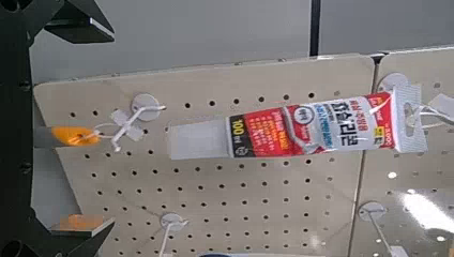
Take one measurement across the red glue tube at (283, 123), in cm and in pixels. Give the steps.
Actual size: about 18.6 cm
Edges: (170, 127), (405, 119)
Size in pixels = sqrt((405 - 170)^2 + (127 - 119)^2) = 235 px
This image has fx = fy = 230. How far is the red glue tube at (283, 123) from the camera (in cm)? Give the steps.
Distance from the camera = focal length * actual size / size in pixels = 230 * 18.6 / 235 = 18.2 cm
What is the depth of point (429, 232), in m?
0.339
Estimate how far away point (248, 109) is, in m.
0.275
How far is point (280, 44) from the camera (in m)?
0.274
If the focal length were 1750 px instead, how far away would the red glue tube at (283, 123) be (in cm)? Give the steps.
Distance from the camera = focal length * actual size / size in pixels = 1750 * 18.6 / 235 = 138.5 cm
